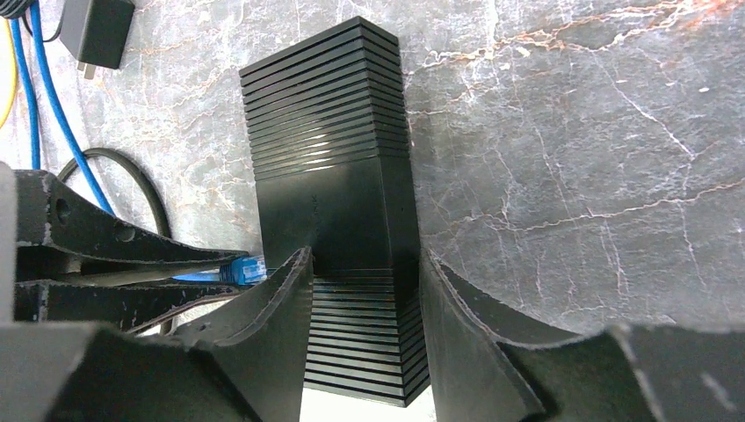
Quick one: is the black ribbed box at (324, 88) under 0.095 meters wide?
yes

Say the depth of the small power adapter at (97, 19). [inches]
Around 9.9 inches.

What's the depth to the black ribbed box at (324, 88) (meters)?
The black ribbed box at (324, 88) sits about 0.143 meters away.

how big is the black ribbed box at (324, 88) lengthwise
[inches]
It's about 5.4 inches long.

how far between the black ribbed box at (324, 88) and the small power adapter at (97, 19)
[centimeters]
That's roughly 21.4 centimeters.

